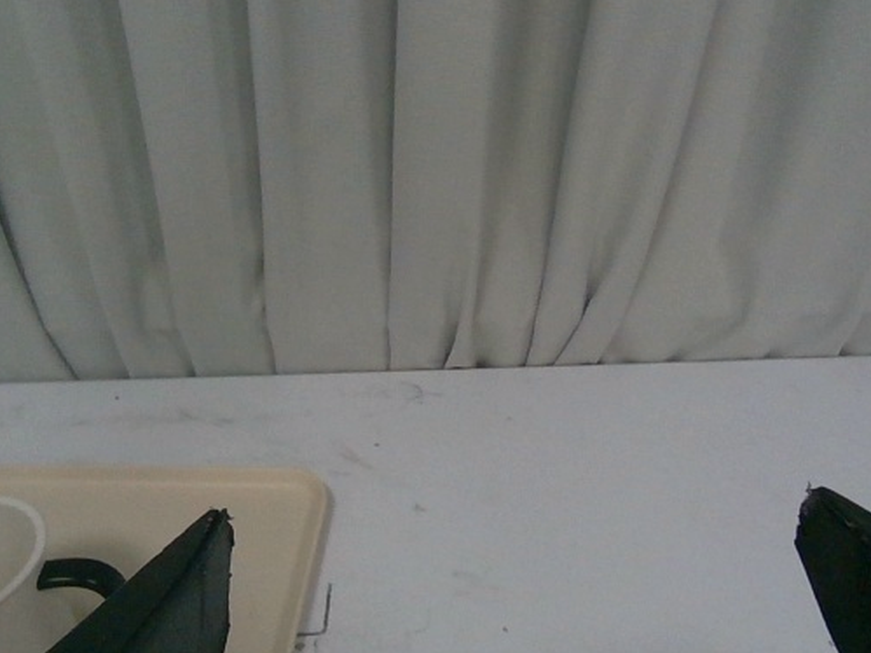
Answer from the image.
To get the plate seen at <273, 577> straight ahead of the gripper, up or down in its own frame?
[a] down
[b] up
[a]
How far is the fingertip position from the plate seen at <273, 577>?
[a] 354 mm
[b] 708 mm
[a]
